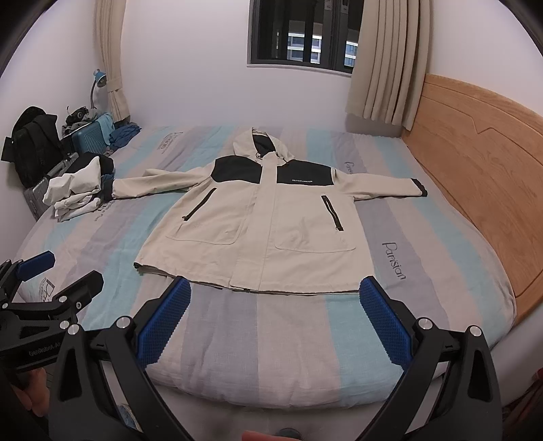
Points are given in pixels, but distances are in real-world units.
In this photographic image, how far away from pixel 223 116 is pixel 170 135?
351mm

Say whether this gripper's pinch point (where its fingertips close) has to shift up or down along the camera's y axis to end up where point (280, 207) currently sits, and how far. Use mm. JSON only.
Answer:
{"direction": "up", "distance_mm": 77}

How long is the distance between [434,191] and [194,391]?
1.105m

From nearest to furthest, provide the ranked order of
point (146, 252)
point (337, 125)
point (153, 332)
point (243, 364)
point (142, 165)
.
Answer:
point (153, 332), point (243, 364), point (146, 252), point (142, 165), point (337, 125)

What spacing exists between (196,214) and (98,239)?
1.127ft

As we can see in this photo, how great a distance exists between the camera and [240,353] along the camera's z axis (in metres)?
0.311

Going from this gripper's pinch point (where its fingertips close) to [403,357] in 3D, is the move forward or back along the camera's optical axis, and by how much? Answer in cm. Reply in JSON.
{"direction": "back", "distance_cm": 7.1}

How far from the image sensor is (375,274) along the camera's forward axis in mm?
434

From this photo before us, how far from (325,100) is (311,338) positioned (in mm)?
1211

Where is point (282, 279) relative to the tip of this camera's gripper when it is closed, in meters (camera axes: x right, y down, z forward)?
(0.010, 0.084, 0.297)

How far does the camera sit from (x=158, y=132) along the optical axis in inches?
44.89

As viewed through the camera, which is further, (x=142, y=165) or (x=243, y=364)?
(x=142, y=165)

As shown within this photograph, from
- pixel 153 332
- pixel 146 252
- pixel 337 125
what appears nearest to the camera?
pixel 153 332

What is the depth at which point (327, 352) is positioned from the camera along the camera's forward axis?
313 millimetres

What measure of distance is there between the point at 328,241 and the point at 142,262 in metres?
0.448

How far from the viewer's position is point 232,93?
3.570 feet

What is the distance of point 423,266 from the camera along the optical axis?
1.474 ft

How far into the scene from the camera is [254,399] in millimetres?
256

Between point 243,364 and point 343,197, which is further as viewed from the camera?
point 343,197

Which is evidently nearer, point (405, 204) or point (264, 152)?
point (405, 204)

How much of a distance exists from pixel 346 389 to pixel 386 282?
250 millimetres

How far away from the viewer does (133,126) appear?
1.130 m

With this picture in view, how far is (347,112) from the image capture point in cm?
107.0

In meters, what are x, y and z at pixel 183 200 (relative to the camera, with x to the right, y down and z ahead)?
(-0.291, -0.063, 0.615)

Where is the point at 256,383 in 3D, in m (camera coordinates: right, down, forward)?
(-0.034, 0.267, 0.271)

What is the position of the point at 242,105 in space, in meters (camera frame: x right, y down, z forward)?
(-0.205, -0.697, 1.138)

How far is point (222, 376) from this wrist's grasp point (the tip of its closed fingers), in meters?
0.283
